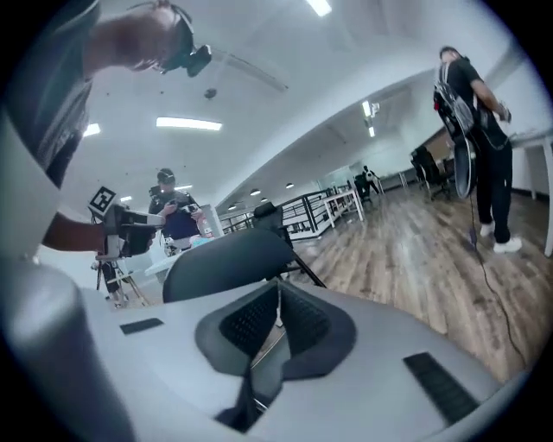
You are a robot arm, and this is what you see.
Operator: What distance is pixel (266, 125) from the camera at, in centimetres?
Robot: about 292.0 centimetres
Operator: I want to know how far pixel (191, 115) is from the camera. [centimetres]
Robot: about 231.2 centimetres
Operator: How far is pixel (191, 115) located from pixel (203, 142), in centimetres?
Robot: about 116.2 centimetres
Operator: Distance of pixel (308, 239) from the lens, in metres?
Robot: about 2.995 metres
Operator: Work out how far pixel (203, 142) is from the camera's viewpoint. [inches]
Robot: about 135.5 inches
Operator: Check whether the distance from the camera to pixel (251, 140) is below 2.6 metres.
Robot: nope
